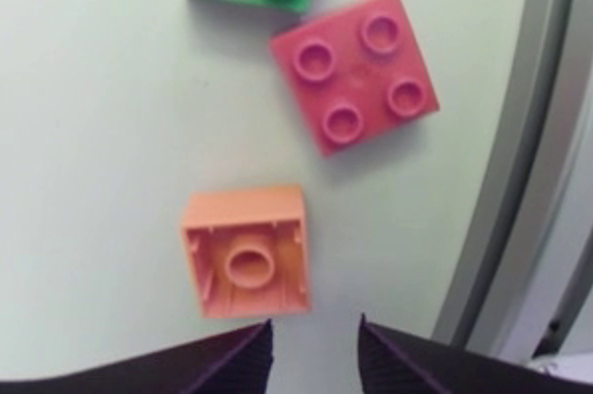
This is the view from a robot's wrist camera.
1. Which is farther out, the orange brick at pixel 247,251 or the pink square at pixel 357,68?
The orange brick.
2. Before I pick it up, is the pink square at pixel 357,68 wider than 0.6 inches? (Y/N)
Y.
